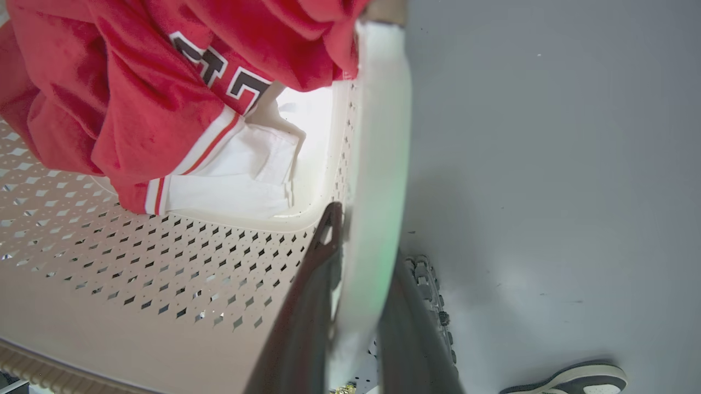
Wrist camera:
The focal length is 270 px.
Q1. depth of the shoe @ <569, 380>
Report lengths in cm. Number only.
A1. 50.6

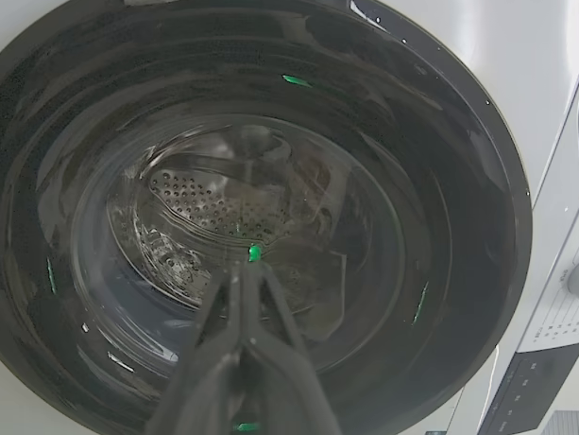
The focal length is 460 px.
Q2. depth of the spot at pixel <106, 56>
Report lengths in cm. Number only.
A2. 31.0

